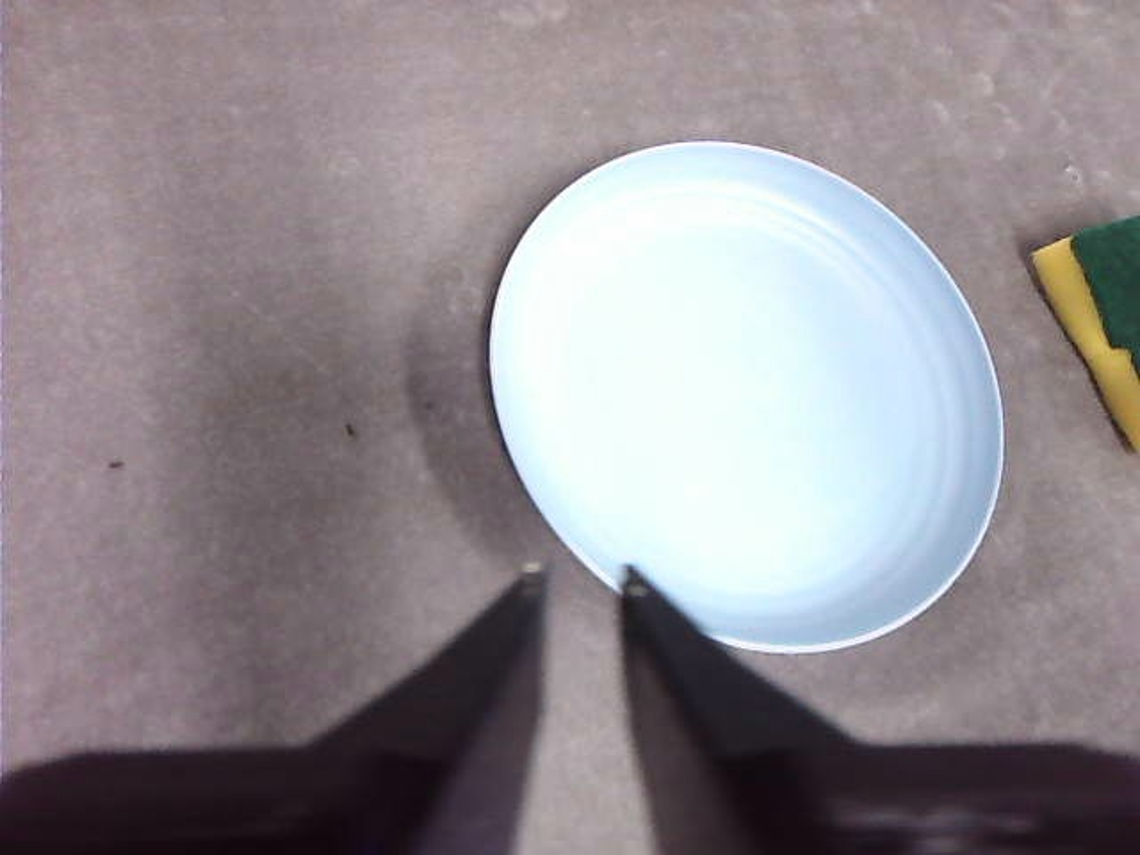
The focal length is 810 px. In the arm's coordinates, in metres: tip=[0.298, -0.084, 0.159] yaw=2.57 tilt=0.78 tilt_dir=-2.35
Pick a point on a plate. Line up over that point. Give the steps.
Plate: at (745, 383)
Spot straight below the gripper: (494, 686)
Error right in the image ≈ 0.097 m
Error up in the image ≈ 0.117 m
Image right, in the arm's axes = (cos(yaw), sin(yaw)) = (cos(2.57), sin(2.57)) = (-0.841, 0.541)
Image up, in the arm's axes = (-sin(yaw), cos(yaw)) = (-0.541, -0.841)
Move = error right * image right + error up * image up = 0.097 * (-0.841, 0.541) + 0.117 * (-0.541, -0.841) = (-0.145, -0.046) m
Goal = tip + move = (0.298, -0.084) + (-0.145, -0.046) = (0.153, -0.130) m
Length of the move = sqrt((-0.145)^2 + (-0.046)^2) = 0.152 m
Lined up to begin with (within 0.02 m)? 0.152 >= 0.02, so no
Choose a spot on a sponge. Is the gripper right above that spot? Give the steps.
Sponge: at (1091, 271)
Spot straight below the gripper: (494, 686)
Error right in the image ≈ 0.254 m
Error up in the image ≈ 0.176 m
Image right, in the arm's axes = (cos(yaw), sin(yaw)) = (cos(2.57), sin(2.57)) = (-0.841, 0.541)
Image up, in the arm's axes = (-sin(yaw), cos(yaw)) = (-0.541, -0.841)
Move = error right * image right + error up * image up = 0.254 * (-0.841, 0.541) + 0.176 * (-0.541, -0.841) = (-0.309, -0.011) m
Goal = tip + move = (0.298, -0.084) + (-0.309, -0.011) = (-0.011, -0.095) m
Length of the move = sqrt((-0.309)^2 + (-0.011)^2) = 0.309 m
Lined up (within 0.02 m)? 0.309 >= 0.02, so no
